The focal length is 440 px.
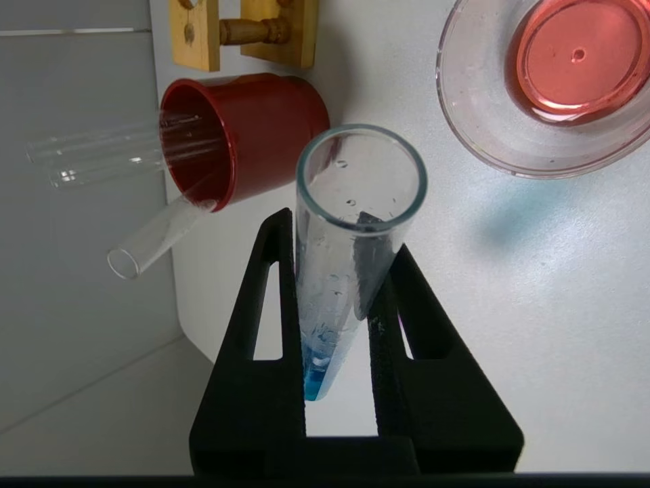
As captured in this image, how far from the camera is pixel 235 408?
73mm

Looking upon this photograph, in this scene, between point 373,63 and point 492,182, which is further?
point 373,63

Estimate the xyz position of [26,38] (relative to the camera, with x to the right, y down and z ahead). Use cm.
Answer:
(-24.5, -16.8, 33.5)

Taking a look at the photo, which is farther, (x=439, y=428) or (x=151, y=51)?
(x=151, y=51)

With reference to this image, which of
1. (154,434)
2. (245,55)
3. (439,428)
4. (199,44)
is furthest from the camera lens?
(154,434)

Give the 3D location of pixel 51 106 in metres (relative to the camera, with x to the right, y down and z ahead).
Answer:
(-0.246, -0.124, 0.371)

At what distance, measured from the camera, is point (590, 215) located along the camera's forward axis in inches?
8.44

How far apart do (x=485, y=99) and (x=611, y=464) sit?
20.7cm

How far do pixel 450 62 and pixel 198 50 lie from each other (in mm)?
131

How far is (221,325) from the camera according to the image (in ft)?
1.707

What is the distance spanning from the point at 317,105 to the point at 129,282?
1.174 feet

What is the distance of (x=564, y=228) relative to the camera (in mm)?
224

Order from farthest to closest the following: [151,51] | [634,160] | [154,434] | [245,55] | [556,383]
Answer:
[154,434] → [151,51] → [245,55] → [556,383] → [634,160]

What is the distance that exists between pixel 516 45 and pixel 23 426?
0.618 meters

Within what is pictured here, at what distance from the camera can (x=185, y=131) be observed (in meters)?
0.287

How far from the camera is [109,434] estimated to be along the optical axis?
60.8 centimetres

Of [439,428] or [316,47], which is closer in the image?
[439,428]

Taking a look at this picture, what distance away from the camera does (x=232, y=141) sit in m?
0.236

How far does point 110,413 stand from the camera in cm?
59.3

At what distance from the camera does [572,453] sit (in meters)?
0.263

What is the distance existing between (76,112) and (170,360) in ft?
1.272

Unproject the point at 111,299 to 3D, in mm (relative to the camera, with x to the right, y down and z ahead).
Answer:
(-259, 67, 510)

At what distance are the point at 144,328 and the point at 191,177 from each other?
355mm
